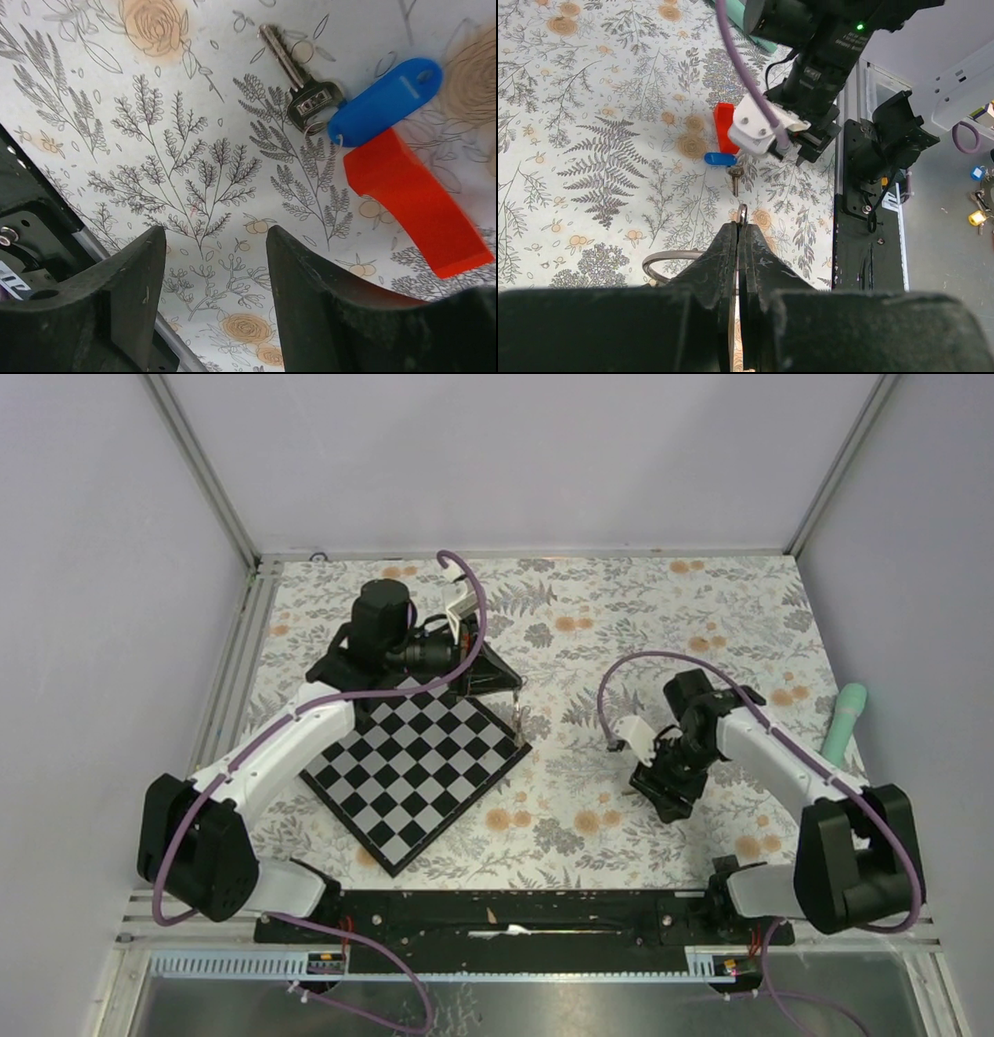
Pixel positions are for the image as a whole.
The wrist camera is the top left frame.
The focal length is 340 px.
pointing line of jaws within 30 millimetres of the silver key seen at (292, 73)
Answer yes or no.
No
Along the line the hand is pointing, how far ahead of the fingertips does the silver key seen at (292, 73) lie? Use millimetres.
~48 millimetres
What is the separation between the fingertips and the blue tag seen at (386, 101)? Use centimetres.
~9.1 centimetres
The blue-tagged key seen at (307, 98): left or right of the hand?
Right
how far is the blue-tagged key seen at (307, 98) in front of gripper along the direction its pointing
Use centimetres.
~4.4 centimetres
